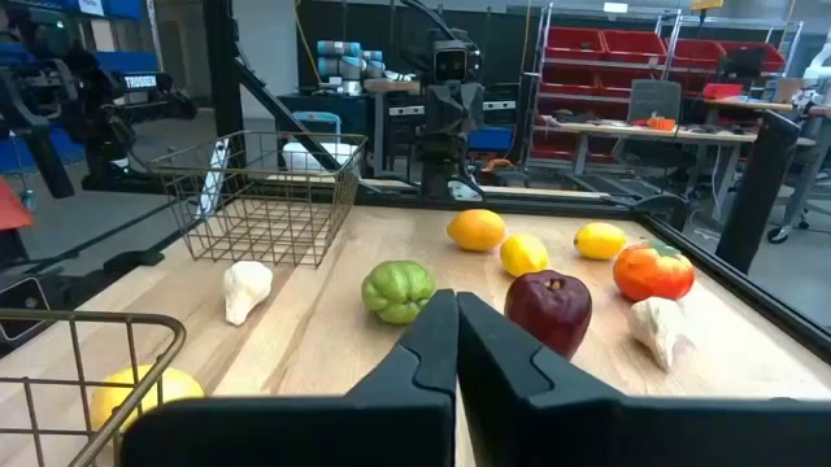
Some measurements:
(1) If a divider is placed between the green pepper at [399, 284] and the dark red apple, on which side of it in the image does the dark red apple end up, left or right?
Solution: right
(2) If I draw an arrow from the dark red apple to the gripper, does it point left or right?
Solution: left
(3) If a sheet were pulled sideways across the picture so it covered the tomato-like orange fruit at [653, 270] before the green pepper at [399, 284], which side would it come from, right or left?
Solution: right
